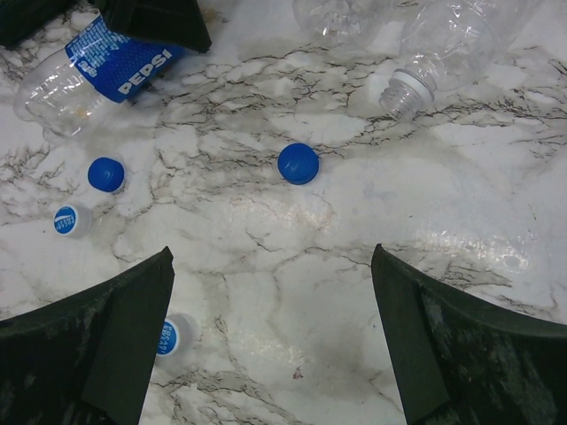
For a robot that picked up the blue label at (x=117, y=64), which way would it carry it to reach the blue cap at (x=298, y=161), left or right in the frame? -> right
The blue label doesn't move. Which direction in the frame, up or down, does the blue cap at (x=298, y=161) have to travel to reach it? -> up
